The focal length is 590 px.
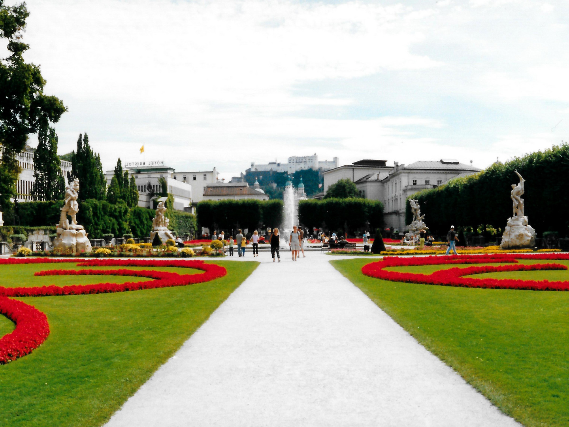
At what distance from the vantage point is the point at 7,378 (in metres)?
6.26

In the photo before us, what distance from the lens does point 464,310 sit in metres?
11.4

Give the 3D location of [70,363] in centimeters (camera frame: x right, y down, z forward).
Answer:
(-263, 185, 697)

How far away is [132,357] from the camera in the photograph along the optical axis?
7.38m

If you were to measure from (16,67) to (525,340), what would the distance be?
1385 inches

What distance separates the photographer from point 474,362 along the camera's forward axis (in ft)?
24.3

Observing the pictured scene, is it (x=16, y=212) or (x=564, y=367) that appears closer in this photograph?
(x=564, y=367)

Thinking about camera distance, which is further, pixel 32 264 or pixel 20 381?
pixel 32 264

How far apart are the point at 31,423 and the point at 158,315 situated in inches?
226

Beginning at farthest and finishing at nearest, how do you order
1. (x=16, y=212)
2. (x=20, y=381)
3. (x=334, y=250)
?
1. (x=16, y=212)
2. (x=334, y=250)
3. (x=20, y=381)

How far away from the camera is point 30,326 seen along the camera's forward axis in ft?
27.7

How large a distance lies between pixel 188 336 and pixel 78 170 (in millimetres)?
55533

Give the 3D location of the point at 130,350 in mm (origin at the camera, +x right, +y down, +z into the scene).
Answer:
(-2081, 1855, 7727)

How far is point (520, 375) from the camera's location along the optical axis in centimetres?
680

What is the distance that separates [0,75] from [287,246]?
22.2 metres

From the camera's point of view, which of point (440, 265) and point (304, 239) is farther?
point (304, 239)

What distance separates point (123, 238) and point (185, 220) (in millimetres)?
25076

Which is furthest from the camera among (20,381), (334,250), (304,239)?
(304,239)

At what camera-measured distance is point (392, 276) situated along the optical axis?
17.4 m

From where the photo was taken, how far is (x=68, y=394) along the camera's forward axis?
579 centimetres

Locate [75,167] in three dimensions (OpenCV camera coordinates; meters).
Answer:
(-22.17, -4.93, 60.17)

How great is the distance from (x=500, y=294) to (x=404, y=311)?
12.2 ft

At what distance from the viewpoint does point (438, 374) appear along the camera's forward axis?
6.94 metres
